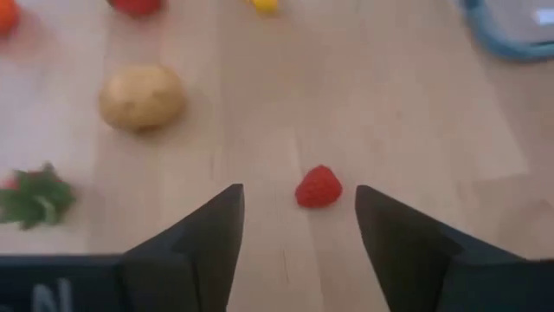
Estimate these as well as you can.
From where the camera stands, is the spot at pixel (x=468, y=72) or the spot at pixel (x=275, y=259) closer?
The spot at pixel (x=275, y=259)
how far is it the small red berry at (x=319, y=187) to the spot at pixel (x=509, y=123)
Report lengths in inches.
5.4 in
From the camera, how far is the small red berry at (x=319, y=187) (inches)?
6.4 in
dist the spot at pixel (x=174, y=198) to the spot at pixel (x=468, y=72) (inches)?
8.8 in
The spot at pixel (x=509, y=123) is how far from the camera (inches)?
7.2 in
